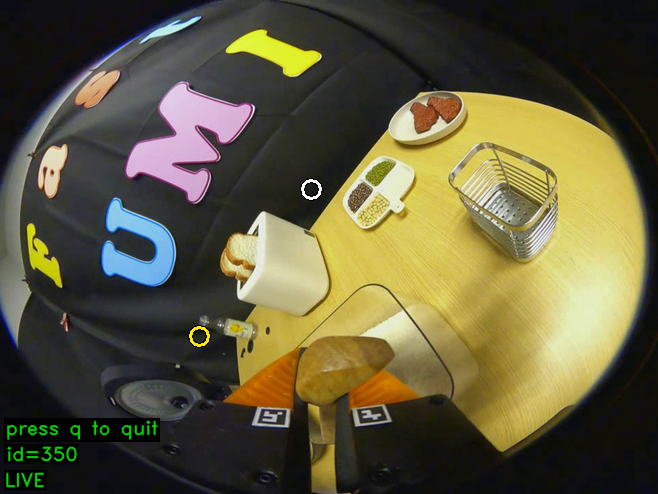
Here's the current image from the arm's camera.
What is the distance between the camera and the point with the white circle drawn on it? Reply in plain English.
660 mm, roughly.
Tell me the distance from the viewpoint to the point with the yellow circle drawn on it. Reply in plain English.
724 mm.
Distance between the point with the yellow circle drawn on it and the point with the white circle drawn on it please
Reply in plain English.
I get 792 mm.
